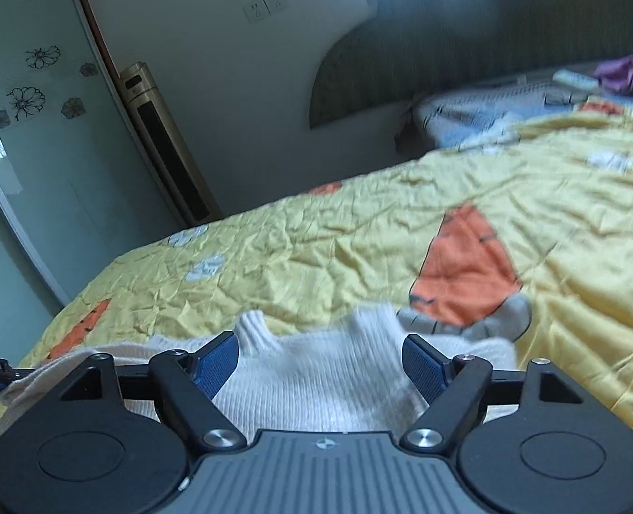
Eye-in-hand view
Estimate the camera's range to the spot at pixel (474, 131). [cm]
64.6 centimetres.

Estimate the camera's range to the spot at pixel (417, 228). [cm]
36.8 centimetres.

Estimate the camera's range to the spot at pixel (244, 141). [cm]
134.5 centimetres.

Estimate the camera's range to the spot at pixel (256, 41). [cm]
113.7 centimetres.

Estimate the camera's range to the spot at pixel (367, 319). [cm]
22.7 centimetres.

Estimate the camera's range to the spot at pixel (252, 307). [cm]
35.4 centimetres.

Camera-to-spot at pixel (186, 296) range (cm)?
43.6 centimetres.

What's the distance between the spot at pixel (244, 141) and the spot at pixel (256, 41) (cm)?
42.0 centimetres.

